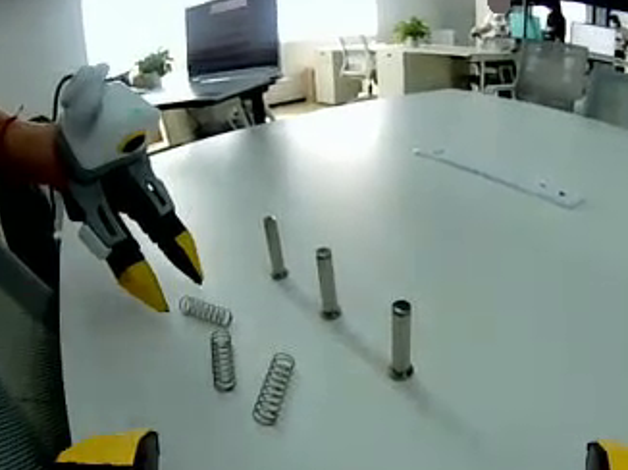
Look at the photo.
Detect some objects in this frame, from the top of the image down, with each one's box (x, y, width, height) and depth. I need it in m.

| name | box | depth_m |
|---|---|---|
| green potted plant | [393, 15, 37, 31] | 4.125 |
| gray mesh chair | [514, 40, 74, 72] | 2.210 |
| green potted plant | [129, 48, 42, 43] | 2.723 |
| white plastic strip | [412, 148, 172, 60] | 0.522 |
| metal pin | [264, 216, 23, 63] | 0.371 |
| metal pin | [316, 247, 25, 73] | 0.304 |
| metal spring | [179, 295, 54, 32] | 0.319 |
| metal pin | [389, 300, 25, 81] | 0.238 |
| metal spring | [210, 327, 27, 66] | 0.283 |
| metal spring | [252, 352, 43, 74] | 0.252 |

